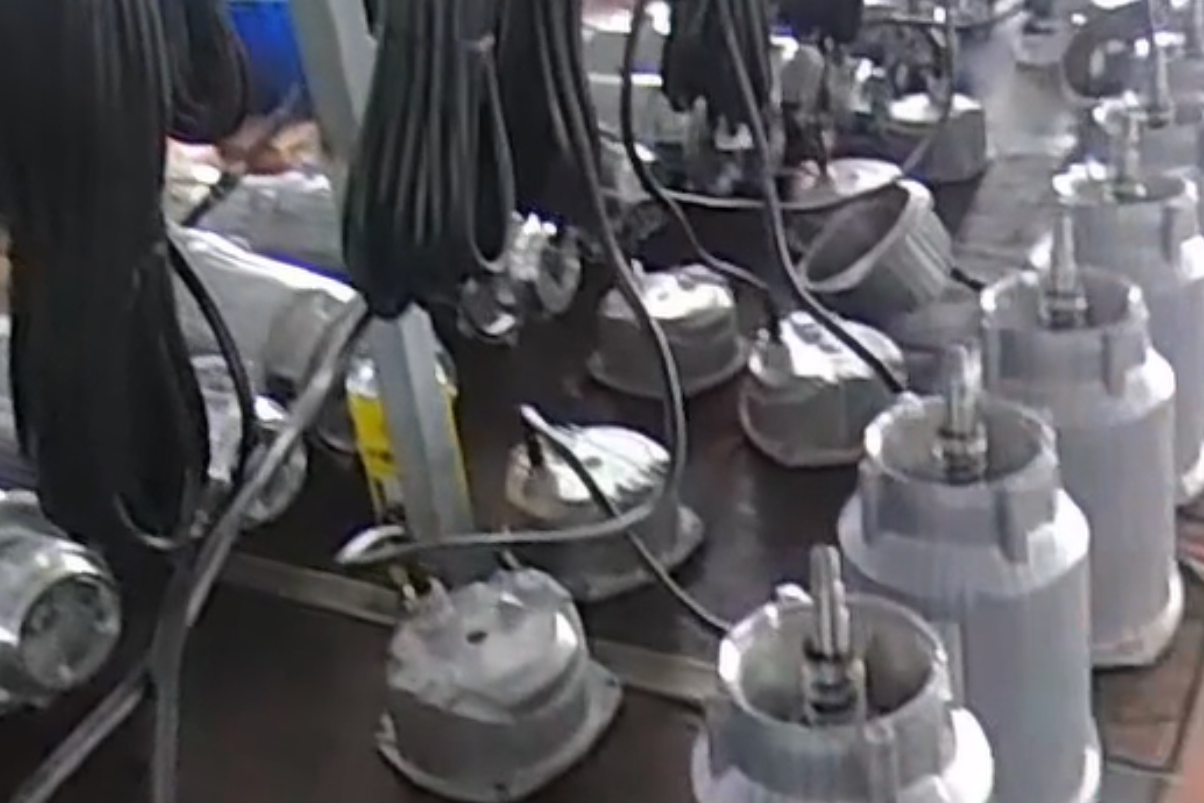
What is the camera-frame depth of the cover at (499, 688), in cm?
87.5
